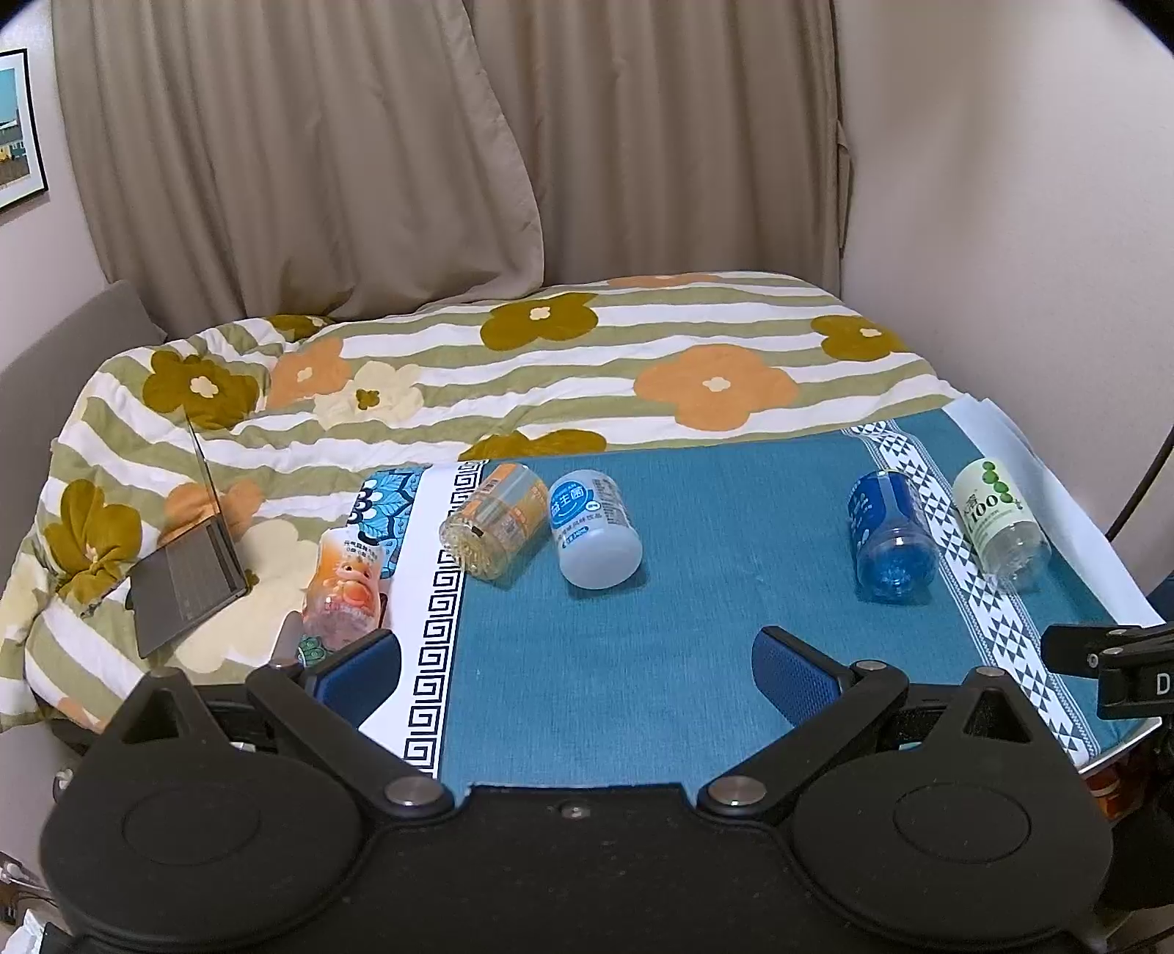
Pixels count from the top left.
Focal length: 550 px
> To bring the amber cup near (492,525) into the middle of the view after focusing on the half-open laptop, should I tell the operator to pan right or left?
Right.
> If you stood in front of the camera facing into its lens, which hand would be on the side of the half-open laptop: right or left?
Right.
> Which of the half-open laptop or the amber cup near (492,525) could the wrist camera touch with a longer straight move?
The half-open laptop.
> If the orange cup near (345,588) were mistakenly moved to exactly where the white cup near (595,529) is, would it shift to the left or right?
Right.
> A robot ignoring depth compares the image sizes of the half-open laptop and the amber cup near (492,525). Would it overestimate or underestimate the true size of the amber cup near (492,525) relative to the half-open laptop?
Overestimate.
